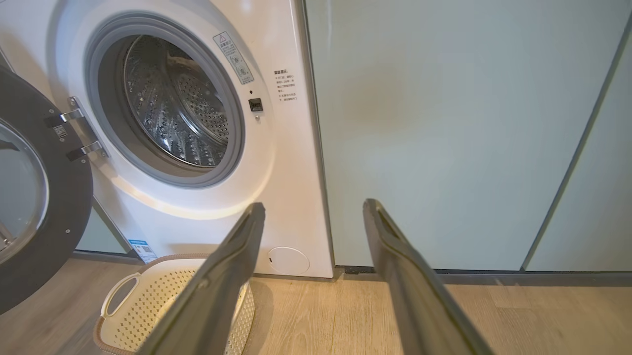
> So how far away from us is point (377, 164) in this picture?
about 42.7 centimeters
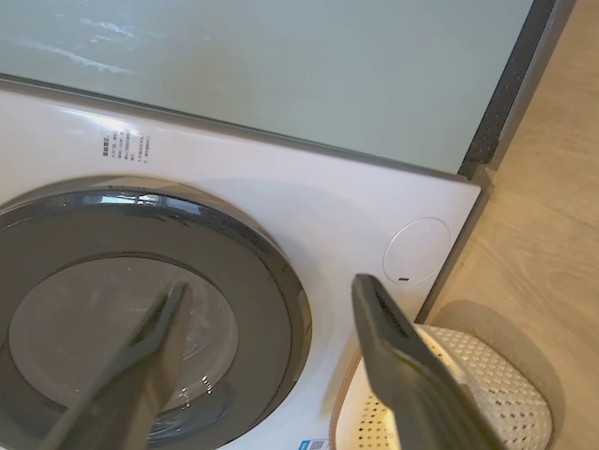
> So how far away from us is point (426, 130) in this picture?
about 50.1 centimeters
